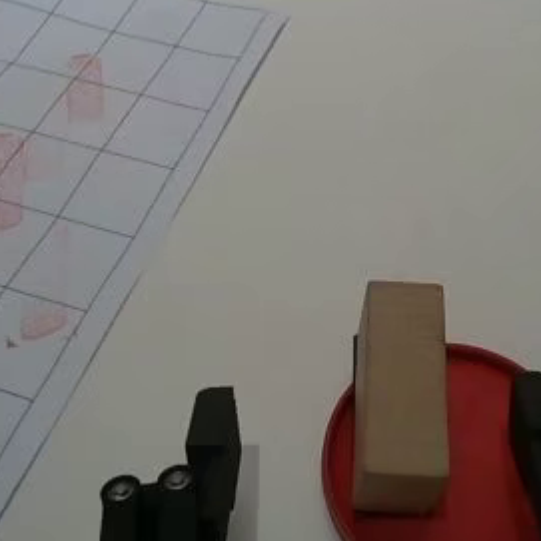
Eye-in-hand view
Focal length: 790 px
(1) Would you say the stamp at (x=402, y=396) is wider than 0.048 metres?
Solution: No
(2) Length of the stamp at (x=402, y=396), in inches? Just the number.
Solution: 2.1
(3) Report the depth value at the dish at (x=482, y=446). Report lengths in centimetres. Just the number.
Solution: 19.8
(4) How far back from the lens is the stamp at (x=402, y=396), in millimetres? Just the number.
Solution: 172
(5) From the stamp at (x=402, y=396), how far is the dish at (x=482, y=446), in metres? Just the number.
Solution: 0.038
